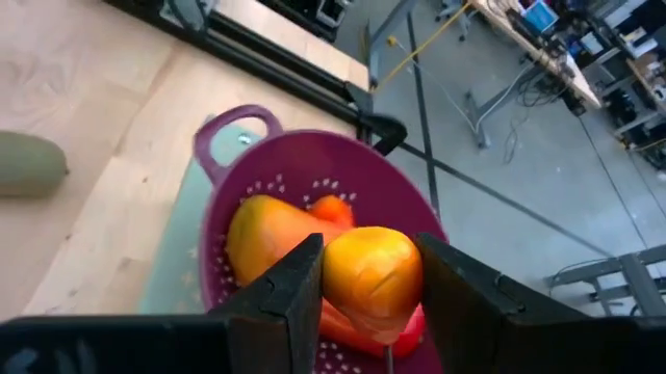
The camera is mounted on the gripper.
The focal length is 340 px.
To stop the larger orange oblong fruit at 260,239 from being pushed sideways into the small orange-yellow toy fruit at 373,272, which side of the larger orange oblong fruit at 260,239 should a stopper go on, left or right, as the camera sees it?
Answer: right
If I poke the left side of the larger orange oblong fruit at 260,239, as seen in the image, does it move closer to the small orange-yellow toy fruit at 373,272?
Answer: yes
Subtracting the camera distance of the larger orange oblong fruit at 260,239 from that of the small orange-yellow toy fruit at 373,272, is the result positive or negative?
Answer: negative
